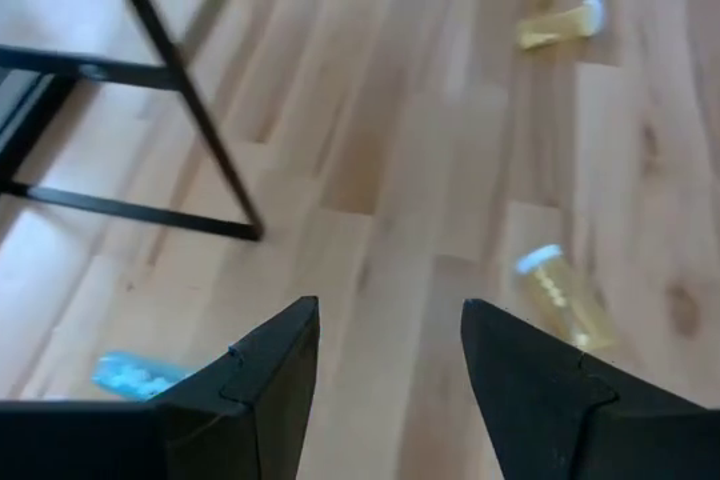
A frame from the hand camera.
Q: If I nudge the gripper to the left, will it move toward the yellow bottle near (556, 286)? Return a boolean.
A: False
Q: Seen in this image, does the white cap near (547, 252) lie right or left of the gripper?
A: Right
